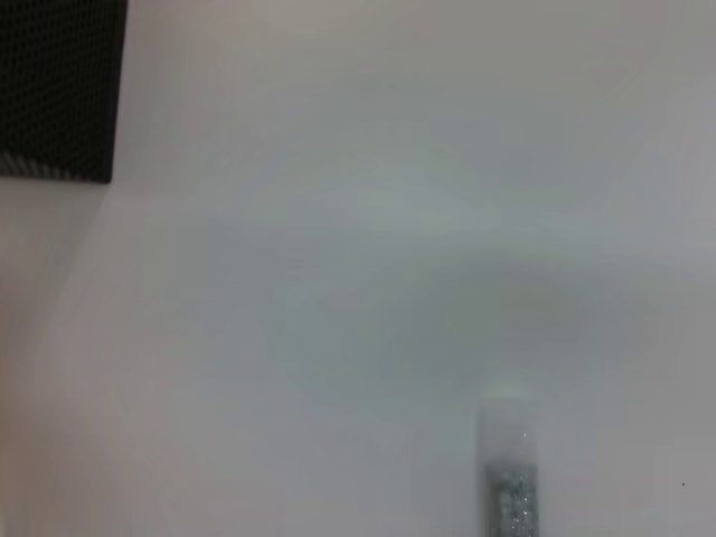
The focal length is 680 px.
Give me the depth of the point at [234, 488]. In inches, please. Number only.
8.0
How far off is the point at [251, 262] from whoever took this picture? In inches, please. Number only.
8.1
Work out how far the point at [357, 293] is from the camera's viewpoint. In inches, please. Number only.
8.0
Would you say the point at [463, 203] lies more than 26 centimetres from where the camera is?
no
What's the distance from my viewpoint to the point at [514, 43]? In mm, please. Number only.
199
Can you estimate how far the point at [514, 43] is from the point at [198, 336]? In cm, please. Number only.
12.7
